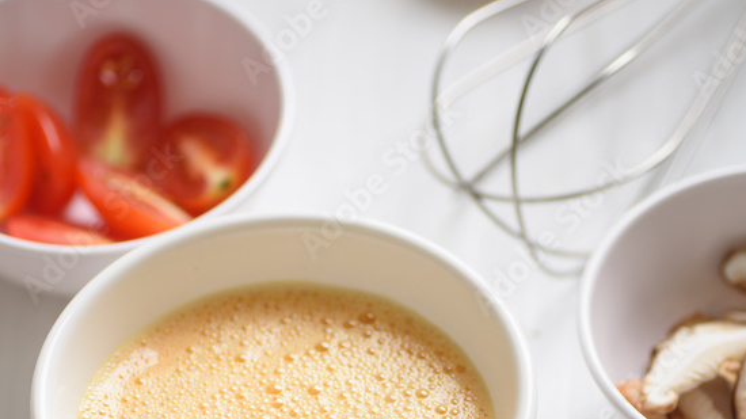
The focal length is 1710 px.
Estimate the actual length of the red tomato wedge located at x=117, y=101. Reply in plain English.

In the real world, the longest dimension of the red tomato wedge located at x=117, y=101 is about 0.038 m.

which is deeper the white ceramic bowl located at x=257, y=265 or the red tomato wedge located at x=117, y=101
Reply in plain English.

Ranking the white ceramic bowl located at x=257, y=265 and the red tomato wedge located at x=117, y=101 by depth, the farther comes out as the red tomato wedge.

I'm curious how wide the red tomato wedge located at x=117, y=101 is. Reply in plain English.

The span of the red tomato wedge located at x=117, y=101 from edge to edge is 0.024 m.

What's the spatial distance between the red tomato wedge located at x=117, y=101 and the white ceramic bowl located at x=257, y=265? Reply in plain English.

Taking depth into account, the red tomato wedge located at x=117, y=101 and the white ceramic bowl located at x=257, y=265 are 0.099 m apart.

